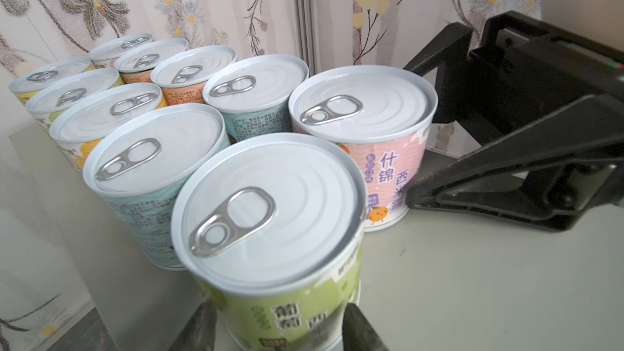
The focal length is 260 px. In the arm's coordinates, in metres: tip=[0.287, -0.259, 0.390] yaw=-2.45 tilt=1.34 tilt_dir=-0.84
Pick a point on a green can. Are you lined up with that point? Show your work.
Green can: pixel (273, 216)
Spot straight below the gripper: (276, 312)
Offset right in the image ≈ 0.002 m
Offset up in the image ≈ 0.022 m
Image right, in the arm's axes = (cos(yaw), sin(yaw)) = (cos(-2.45), sin(-2.45)) = (-0.770, -0.638)
Image up, in the arm's axes = (-sin(yaw), cos(yaw)) = (0.638, -0.770)
Move = offset right × image right + offset up × image up = 0.002 × (-0.770, -0.638) + 0.022 × (0.638, -0.770) = (0.012, -0.018) m
Target = tip + move = (0.287, -0.259) + (0.012, -0.018) = (0.299, -0.277) m
Distance to move = √(0.012² + (-0.018)²) = 0.022 m
Lined up (within 0.02 m)? 0.022 ≥ 0.02, so no
